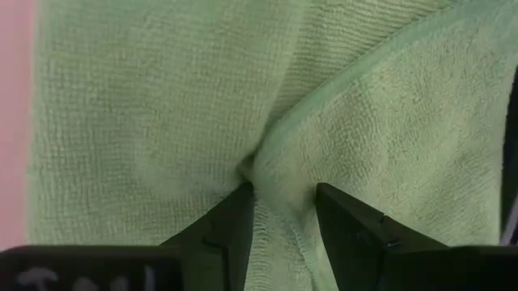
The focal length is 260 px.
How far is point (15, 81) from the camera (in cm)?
7.8
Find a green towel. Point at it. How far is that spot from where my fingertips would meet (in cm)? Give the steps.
Where the fingertips would meet: pixel (285, 191), depth ≈ 10.9 cm
Green towel: pixel (202, 94), depth ≈ 8.7 cm
Forward = object depth − fingertip depth = 8.7 − 10.9 = -2.2 cm
Right of the fingertips ≈ -3.0 cm
Down from the fingertips ≈ -3.6 cm
Distance = √(forward² + right² + down²) = √((-2.2)² + (-3.0)² + (-3.6)²) = 5.2 cm
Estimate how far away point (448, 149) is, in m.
0.118
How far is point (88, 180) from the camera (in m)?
0.087
